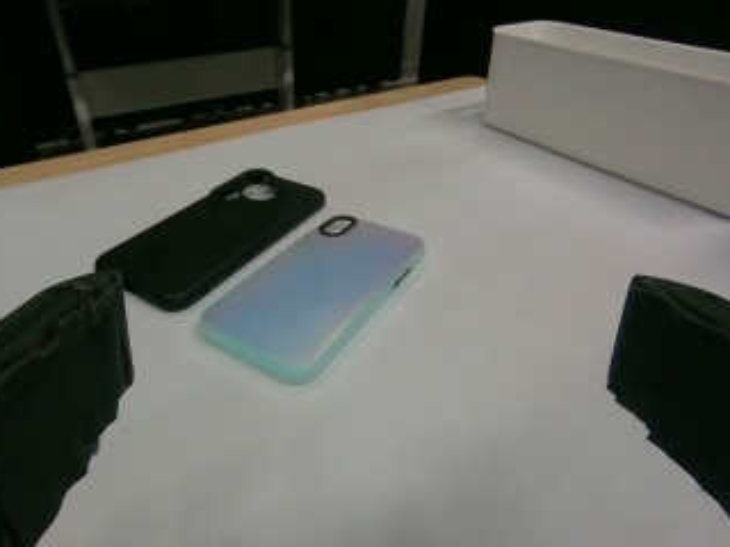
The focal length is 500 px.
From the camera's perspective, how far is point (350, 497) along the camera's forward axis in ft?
0.64

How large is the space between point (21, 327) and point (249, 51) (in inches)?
76.57

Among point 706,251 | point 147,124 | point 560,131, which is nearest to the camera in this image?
point 706,251

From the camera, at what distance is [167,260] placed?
298mm

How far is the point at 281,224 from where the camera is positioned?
1.123 feet

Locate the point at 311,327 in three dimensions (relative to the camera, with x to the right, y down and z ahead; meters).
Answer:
(-0.029, 0.028, 0.261)

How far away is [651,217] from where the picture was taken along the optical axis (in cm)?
39.9

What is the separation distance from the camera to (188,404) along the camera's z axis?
0.733 ft

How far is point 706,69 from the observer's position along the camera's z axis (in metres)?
0.45

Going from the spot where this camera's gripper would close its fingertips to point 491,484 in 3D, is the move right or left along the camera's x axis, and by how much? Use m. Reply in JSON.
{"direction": "right", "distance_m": 0.051}

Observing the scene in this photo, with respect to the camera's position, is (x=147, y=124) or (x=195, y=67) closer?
(x=195, y=67)

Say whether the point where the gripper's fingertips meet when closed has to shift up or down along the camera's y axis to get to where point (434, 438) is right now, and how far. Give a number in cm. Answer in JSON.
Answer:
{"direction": "down", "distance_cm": 6.5}

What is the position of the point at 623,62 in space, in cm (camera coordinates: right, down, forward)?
(20.6, -16.9, 41.3)

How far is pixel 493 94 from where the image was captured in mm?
520

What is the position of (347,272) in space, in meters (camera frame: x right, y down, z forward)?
(-0.011, -0.001, 0.301)

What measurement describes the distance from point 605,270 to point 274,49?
1.78 meters

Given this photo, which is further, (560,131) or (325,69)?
(325,69)

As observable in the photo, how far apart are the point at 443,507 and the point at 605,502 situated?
0.07m

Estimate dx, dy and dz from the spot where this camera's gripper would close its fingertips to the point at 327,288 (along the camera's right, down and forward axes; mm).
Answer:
(-22, 1, 173)

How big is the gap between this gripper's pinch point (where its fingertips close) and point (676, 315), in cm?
5.9

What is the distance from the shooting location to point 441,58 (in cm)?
146.3

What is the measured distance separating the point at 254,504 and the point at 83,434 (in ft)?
0.44

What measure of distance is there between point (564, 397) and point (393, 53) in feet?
8.89

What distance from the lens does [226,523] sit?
0.595 feet

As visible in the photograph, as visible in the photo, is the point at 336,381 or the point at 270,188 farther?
the point at 270,188

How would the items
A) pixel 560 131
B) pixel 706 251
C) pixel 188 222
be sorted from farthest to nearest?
1. pixel 560 131
2. pixel 706 251
3. pixel 188 222

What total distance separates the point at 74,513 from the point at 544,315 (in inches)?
9.93
